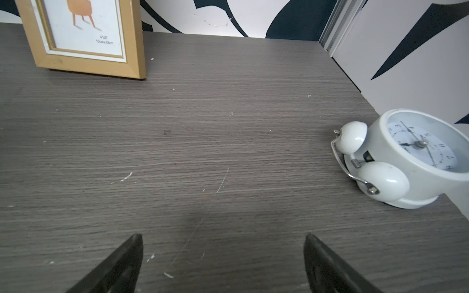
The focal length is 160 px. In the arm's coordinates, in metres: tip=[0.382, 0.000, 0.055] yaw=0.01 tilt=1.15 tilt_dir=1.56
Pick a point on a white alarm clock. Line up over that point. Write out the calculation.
White alarm clock: at (406, 158)
Going straight down, the gripper lands at: (224, 253)
Gap right in the picture ≈ 0.152 m
Gap up in the picture ≈ 0.060 m
Picture right, in the arm's axes = (cos(yaw), sin(yaw)) = (cos(0.01), sin(0.01)) = (1.000, 0.010)
Picture up, in the arm's axes = (-sin(yaw), cos(yaw)) = (-0.010, 1.000)
Move = gap right × picture right + gap up × picture up = 0.152 × (1.000, 0.010) + 0.060 × (-0.010, 1.000) = (0.151, 0.062) m
Target = tip + move = (0.382, 0.000) + (0.151, 0.062) = (0.533, 0.062) m
Distance to move = √(0.151² + 0.062²) = 0.163 m
Lined up already (within 0.02 m)? 0.163 ≥ 0.02, so no
